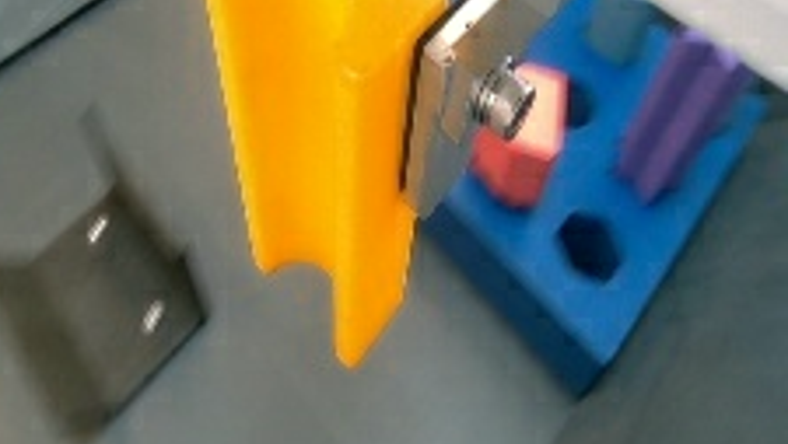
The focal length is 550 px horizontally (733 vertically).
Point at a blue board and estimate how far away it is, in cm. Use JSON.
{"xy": [555, 291], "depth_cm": 34.7}
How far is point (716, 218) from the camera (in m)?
0.410
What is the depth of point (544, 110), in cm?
34.5
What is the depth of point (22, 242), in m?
0.423
